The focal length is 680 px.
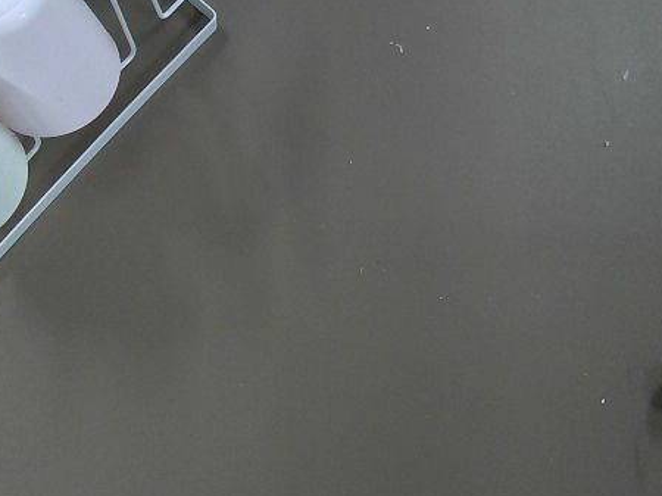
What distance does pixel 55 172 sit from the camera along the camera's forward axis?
0.433 metres

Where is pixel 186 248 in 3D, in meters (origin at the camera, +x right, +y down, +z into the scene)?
(-0.094, 0.000, 0.437)

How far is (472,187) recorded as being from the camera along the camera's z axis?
47.2 cm

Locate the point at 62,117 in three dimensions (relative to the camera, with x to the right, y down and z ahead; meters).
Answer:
(-0.137, -0.067, 0.342)

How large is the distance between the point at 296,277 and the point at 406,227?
0.082m

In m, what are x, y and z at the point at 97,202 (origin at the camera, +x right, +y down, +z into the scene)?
(-0.151, -0.030, 0.434)

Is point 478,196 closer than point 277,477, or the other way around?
point 277,477

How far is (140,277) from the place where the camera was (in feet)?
1.407

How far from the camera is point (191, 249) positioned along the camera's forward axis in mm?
437

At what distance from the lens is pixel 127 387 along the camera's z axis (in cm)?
41.5

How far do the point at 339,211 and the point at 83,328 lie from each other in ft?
0.592

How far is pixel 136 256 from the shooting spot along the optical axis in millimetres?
431

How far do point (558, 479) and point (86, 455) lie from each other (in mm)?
294

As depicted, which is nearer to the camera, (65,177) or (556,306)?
(65,177)

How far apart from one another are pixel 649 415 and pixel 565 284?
0.325 feet

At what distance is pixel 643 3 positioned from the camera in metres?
0.518

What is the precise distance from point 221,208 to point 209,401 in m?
0.124

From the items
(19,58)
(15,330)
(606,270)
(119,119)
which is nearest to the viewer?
(19,58)

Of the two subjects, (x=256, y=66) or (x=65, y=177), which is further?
(x=256, y=66)

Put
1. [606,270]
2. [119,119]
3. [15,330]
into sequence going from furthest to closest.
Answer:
[606,270] → [119,119] → [15,330]

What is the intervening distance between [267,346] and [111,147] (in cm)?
16.6

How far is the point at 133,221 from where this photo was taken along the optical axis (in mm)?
435

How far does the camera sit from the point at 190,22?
0.466 m
